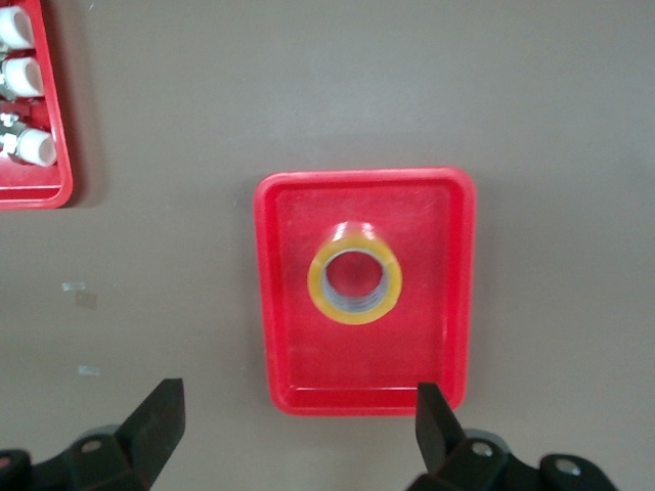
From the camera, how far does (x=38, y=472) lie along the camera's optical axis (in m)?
0.103

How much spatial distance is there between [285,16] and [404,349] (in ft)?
1.464

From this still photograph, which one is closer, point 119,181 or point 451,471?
point 451,471

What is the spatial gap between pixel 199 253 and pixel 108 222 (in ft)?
0.416

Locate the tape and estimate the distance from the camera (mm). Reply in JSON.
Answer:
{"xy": [355, 284], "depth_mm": 528}

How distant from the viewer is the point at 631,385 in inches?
21.42

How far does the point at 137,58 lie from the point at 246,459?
0.581m

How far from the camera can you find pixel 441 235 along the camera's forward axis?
0.505 m

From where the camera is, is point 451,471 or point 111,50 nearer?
point 451,471

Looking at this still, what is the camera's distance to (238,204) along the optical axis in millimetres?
510

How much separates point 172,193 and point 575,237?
519 millimetres

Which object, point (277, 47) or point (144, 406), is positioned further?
point (277, 47)

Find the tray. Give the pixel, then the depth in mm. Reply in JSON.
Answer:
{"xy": [282, 339], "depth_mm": 543}

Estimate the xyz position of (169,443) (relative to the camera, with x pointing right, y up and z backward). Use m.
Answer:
(-0.056, -0.069, -0.137)

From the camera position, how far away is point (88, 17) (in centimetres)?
46.5

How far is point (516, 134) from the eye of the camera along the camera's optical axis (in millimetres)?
473

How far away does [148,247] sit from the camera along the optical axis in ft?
1.740

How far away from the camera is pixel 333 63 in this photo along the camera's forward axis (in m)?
0.464

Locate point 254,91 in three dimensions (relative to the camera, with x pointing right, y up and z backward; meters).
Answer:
(-0.091, 0.188, -0.476)
